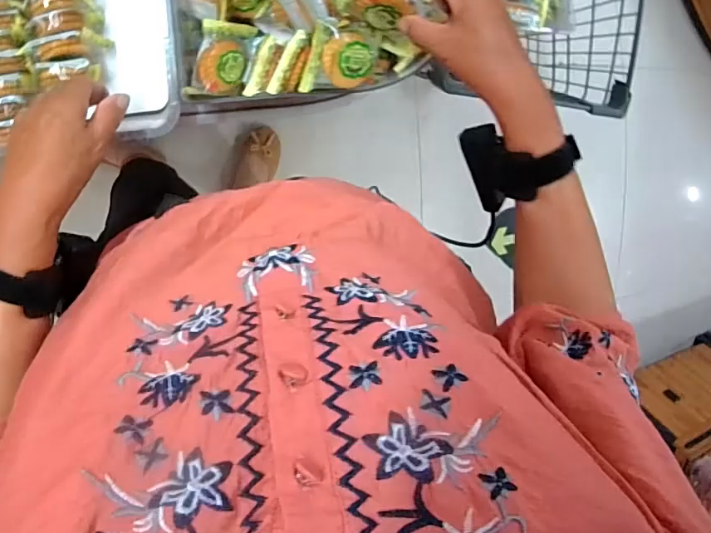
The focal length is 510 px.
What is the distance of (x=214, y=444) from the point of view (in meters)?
0.181

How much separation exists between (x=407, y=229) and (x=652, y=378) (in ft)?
6.220

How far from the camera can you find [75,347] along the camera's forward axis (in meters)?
0.231

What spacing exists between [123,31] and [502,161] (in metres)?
0.393

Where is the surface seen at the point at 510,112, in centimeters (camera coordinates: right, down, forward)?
(11.9, -10.6, 35.4)

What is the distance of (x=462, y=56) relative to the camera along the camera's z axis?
361 mm

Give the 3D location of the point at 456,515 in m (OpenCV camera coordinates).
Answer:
(0.040, 0.083, 0.158)

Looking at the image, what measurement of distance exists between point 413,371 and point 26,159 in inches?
11.74

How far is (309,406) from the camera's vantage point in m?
0.193

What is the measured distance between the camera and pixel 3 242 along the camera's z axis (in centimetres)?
29.4

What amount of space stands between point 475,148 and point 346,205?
0.432ft

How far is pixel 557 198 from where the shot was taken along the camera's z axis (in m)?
0.360

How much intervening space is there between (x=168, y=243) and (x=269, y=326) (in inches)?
4.40

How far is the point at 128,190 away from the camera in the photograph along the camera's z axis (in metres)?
1.228

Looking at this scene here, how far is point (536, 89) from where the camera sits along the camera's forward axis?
35.6 cm

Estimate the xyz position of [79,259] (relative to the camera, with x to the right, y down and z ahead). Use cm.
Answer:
(-21.3, -0.3, 35.6)

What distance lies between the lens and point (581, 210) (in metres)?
0.371
